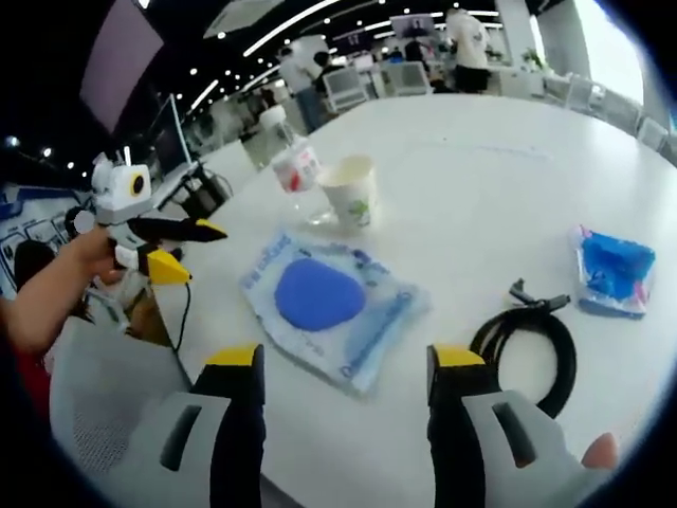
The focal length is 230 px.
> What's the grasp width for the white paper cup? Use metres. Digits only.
0.056
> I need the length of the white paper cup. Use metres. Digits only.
0.088
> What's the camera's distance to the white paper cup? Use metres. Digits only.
0.224
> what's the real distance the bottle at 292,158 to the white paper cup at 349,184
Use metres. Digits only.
0.089
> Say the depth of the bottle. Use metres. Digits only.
0.256
